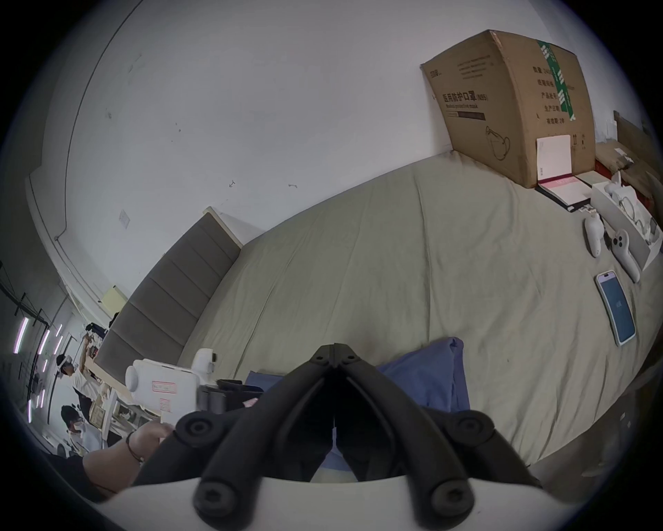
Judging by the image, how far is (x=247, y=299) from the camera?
0.706 meters

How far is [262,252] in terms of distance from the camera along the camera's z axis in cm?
98.6

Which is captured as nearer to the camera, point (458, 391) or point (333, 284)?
point (458, 391)

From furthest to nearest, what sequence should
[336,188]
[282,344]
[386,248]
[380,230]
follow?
[336,188], [380,230], [386,248], [282,344]

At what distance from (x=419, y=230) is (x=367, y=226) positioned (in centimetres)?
19.1

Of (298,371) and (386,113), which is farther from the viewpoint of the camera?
(386,113)

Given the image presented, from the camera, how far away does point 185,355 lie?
0.656m

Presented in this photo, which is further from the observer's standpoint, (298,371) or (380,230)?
(380,230)

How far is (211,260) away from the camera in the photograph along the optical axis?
105.1 centimetres

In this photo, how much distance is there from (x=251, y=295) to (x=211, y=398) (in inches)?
22.25

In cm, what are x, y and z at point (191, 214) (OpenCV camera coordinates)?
(-105.9, -38.7, 120.5)

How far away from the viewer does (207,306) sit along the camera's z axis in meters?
0.898

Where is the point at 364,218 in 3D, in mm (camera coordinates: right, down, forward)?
(121, -173, 697)

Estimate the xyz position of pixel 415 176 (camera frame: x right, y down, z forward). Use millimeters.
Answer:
(370, -394, 759)

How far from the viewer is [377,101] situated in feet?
2.397

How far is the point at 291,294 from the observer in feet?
1.895

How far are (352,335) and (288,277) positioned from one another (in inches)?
13.91

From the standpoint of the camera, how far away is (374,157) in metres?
0.928

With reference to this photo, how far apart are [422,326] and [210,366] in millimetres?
350

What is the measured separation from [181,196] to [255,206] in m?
0.628

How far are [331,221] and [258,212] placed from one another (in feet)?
2.055

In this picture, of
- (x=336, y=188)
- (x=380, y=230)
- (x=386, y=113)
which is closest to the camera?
(x=380, y=230)

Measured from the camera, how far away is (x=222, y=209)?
3.872ft
